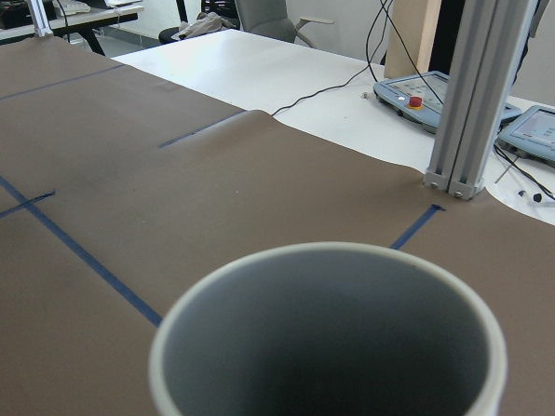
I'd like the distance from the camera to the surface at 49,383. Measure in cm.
About 35.3 centimetres.
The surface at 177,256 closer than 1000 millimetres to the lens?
Yes.
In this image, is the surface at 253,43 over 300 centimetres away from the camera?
No.
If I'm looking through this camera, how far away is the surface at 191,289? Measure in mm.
About 127 millimetres.
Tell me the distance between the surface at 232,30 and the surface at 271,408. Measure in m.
About 1.690 metres.
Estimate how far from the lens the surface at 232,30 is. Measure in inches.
About 65.2 inches.
